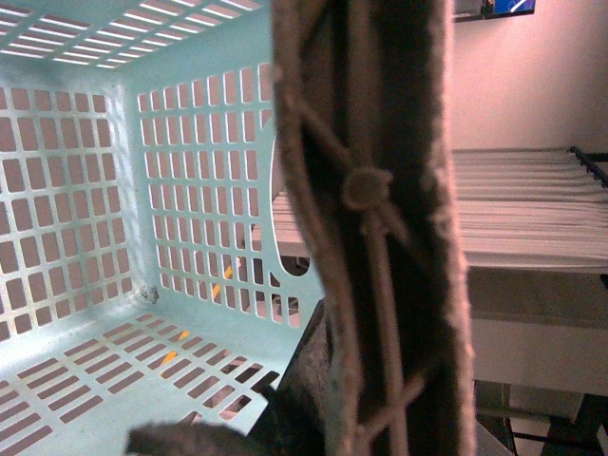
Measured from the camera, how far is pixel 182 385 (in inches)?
10.12

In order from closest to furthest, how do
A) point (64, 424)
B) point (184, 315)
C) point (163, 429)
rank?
point (163, 429), point (64, 424), point (184, 315)

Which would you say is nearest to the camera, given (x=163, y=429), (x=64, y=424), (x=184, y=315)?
(x=163, y=429)

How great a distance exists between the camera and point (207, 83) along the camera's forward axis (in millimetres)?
258

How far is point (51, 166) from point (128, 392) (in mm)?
167

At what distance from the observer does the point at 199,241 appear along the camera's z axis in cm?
31.7

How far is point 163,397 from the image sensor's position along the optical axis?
0.246m

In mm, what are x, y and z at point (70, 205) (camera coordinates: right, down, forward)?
(-175, -21, 283)

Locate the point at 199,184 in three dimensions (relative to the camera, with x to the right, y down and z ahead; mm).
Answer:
(-81, -38, 294)

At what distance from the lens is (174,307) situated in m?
0.332

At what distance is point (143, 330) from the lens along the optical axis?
0.310 metres

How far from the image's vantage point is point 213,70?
0.827ft

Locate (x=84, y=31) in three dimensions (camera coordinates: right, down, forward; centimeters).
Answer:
(-12.6, -11.6, 21.6)

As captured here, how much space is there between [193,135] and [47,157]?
101mm

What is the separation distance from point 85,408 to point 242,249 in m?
0.143

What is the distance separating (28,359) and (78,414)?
0.078 m

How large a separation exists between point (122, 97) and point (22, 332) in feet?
0.628

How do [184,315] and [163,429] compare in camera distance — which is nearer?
[163,429]

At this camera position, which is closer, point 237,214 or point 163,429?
point 163,429

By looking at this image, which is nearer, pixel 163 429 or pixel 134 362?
pixel 163 429

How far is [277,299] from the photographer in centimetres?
28.1

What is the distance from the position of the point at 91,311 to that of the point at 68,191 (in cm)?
10.2

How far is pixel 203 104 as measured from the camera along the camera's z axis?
268 millimetres
